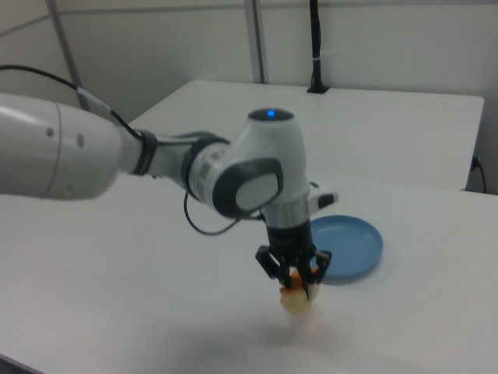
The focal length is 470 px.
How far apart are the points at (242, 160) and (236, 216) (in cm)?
8.2
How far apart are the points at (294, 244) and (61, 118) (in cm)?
41.5
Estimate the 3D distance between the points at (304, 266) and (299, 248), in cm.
5.5
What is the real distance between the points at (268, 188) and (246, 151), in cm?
6.1
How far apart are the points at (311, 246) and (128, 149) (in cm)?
34.3
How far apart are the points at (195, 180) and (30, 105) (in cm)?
25.4
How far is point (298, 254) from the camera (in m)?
0.81
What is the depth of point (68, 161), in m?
0.50
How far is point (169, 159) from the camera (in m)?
0.71
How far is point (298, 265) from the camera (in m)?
0.81
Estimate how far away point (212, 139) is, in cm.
72.8
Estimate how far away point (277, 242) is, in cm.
77.5
